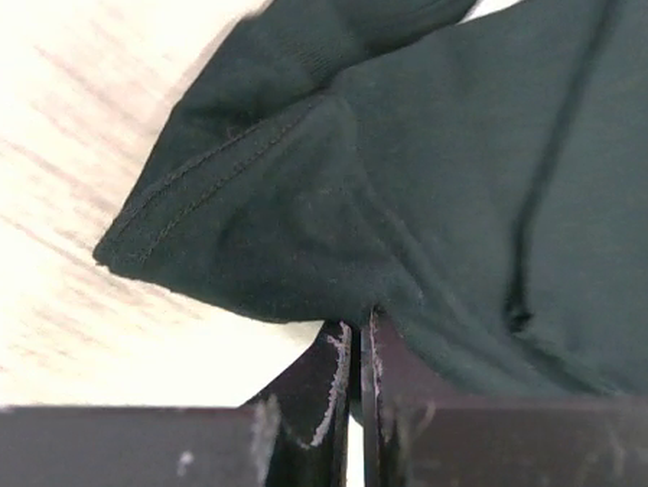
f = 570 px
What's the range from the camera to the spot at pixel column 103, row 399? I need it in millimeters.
180 millimetres
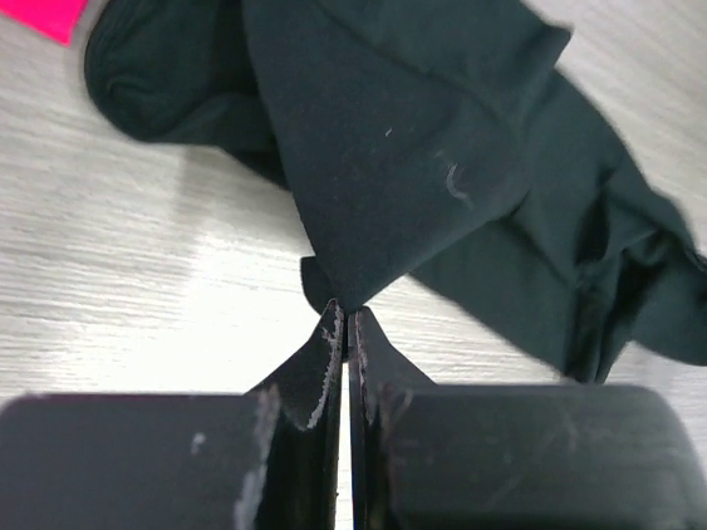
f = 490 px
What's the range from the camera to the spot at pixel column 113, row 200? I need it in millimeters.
255 millimetres
